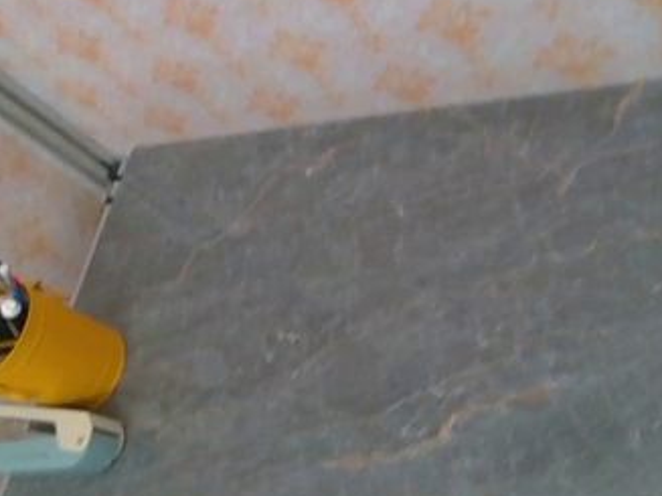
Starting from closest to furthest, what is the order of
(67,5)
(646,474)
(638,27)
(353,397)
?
(646,474), (638,27), (353,397), (67,5)

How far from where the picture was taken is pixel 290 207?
0.73 m

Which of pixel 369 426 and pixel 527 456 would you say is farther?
pixel 369 426

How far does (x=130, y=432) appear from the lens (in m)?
0.71

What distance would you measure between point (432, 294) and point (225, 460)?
214mm

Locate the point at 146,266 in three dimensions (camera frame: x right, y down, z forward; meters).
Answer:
(-0.186, 0.019, 0.799)

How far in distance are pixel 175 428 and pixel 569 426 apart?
0.34 metres

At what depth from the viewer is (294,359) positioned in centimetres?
64.7

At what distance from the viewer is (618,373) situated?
1.657 ft

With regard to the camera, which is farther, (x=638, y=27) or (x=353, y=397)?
(x=353, y=397)

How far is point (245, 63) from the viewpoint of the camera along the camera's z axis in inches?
27.78

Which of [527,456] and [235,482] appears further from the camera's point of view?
[235,482]

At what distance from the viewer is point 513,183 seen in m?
0.61

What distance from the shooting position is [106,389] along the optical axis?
0.74 meters

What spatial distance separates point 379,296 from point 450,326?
0.230ft

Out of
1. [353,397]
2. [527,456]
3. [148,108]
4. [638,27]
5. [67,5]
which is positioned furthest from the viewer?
[148,108]

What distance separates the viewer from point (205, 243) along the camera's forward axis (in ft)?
2.52

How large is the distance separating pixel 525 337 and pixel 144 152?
513 millimetres

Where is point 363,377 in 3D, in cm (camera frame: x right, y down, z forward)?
(2.5, 9.9, 60.4)

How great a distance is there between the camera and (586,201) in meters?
0.57

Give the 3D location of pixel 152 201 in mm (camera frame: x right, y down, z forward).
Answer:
(-189, -49, 842)

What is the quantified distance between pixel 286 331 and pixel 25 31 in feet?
1.25

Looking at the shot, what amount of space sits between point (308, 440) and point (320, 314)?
0.343 feet
